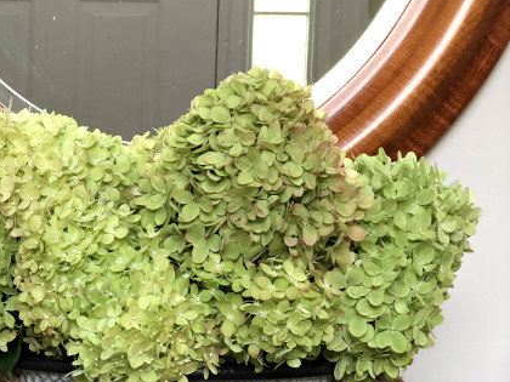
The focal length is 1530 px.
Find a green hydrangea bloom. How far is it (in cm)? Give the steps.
Location: (256, 214)
Edge pixels: (227, 78), (290, 364)
Apparent size = √((290 − 227)² + (364 − 78)²) = 293 px
True size ≈ 18.3 cm
Distance from the camera = focal length × true size / apparent size = 1530 × 18.3 / 293 = 95.6 cm
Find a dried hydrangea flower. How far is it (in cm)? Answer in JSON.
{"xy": [398, 267], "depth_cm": 99.4}
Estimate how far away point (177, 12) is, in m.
1.194
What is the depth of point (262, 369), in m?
0.993
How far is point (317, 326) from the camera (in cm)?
97.6
